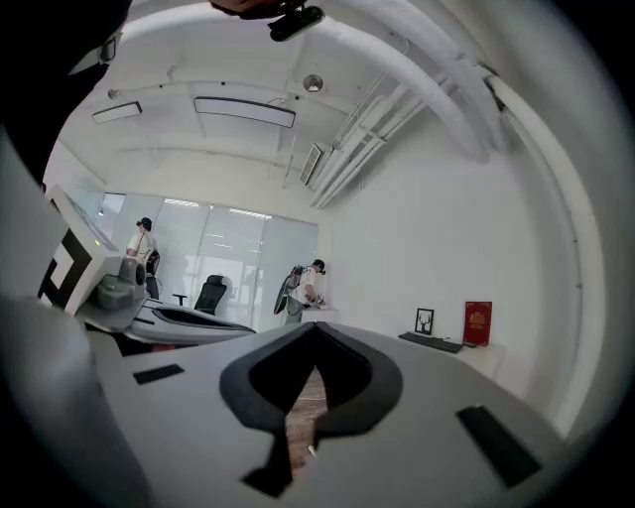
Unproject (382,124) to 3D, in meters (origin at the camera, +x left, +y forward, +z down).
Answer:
(-0.693, 1.296, -1.395)

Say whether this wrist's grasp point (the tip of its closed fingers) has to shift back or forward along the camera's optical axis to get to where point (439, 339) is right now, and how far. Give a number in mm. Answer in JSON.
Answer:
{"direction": "forward", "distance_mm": 647}

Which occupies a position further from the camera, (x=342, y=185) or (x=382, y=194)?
(x=342, y=185)

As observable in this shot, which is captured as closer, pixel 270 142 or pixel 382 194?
pixel 382 194

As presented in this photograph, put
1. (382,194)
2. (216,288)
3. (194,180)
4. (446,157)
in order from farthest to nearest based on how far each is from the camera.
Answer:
(194,180) → (216,288) → (382,194) → (446,157)

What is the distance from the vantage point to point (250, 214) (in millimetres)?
2619

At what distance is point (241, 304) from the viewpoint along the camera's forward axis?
2.296 metres

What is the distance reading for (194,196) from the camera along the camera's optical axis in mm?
2273

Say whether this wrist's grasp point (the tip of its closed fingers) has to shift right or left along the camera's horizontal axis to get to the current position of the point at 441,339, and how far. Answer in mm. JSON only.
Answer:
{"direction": "right", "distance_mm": 810}

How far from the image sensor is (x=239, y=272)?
7.820ft

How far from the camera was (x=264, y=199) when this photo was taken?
9.020 ft

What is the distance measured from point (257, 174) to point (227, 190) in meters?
0.689

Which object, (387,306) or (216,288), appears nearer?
(387,306)

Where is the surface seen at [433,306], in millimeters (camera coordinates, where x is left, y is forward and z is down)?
(-884, 969, 431)

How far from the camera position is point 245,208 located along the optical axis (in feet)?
8.495

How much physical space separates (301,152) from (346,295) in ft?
8.475

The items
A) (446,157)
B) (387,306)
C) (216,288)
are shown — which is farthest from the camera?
(216,288)

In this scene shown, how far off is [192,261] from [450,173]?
357.5 cm

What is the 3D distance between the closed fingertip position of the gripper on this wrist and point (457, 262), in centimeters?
123.7

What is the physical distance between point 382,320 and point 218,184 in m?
3.485

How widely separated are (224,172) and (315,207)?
202.3 cm

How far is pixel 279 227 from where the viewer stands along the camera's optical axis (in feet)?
9.114

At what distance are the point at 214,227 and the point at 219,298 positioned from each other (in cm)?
124.6

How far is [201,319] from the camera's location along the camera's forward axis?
10.1cm

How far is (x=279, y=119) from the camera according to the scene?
131.0 cm

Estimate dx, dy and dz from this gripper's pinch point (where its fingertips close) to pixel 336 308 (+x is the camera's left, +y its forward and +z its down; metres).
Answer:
(-0.292, 2.276, 0.895)

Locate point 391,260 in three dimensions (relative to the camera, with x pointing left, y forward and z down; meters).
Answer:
(-0.748, 1.476, 0.101)
